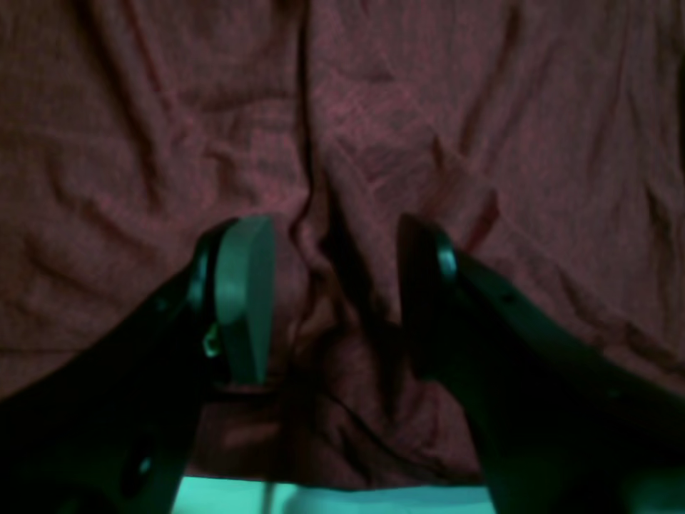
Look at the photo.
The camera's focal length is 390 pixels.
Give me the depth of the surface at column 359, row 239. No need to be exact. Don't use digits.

One hundred forty-five millimetres.

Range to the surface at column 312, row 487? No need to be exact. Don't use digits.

One hundred forty-five millimetres.

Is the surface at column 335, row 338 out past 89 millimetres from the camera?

Yep.

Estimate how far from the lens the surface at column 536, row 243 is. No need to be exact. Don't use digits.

One hundred fifty-nine millimetres.

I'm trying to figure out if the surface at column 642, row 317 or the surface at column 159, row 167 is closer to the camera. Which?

The surface at column 159, row 167.

